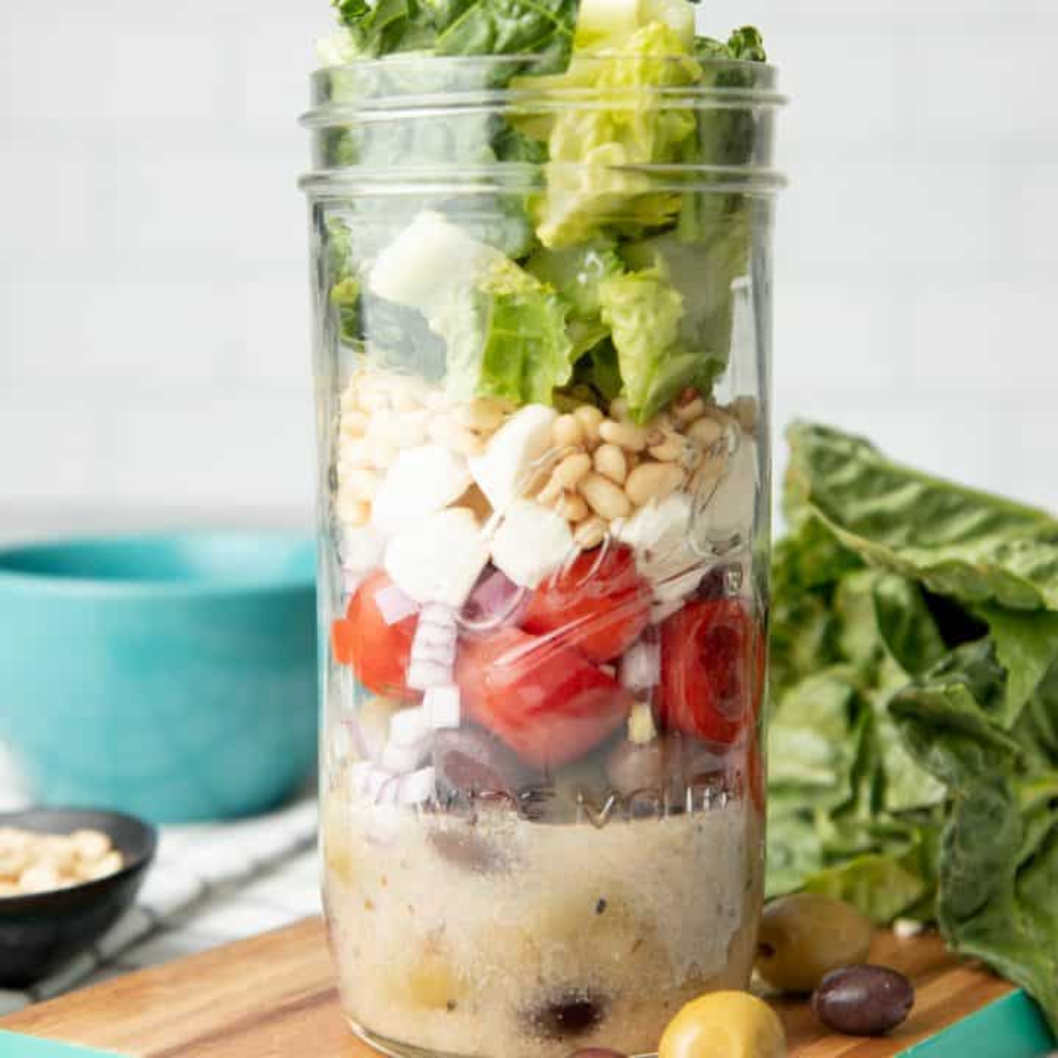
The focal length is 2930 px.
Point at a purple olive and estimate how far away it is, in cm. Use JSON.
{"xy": [478, 763], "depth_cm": 51.3}
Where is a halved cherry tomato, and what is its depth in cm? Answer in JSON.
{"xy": [540, 695], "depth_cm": 50.5}
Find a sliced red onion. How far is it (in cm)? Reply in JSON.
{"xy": [434, 648], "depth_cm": 51.0}
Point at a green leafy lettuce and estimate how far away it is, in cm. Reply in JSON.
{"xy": [614, 135], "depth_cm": 49.6}
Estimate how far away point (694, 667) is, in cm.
51.8
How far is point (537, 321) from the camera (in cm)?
49.4
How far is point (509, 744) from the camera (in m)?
0.511
